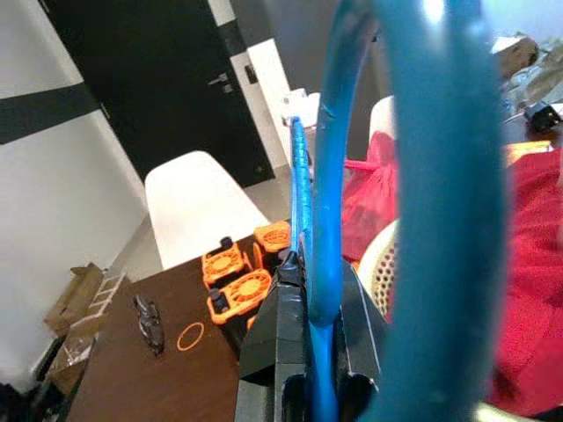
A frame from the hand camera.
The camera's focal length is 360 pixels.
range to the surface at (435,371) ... 0.043 m
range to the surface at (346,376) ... 0.062 m
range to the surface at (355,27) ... 0.059 m
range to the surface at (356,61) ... 0.064 m
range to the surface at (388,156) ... 0.495 m
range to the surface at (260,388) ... 0.062 m
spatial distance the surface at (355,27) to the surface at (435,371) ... 0.053 m
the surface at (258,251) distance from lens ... 0.500 m
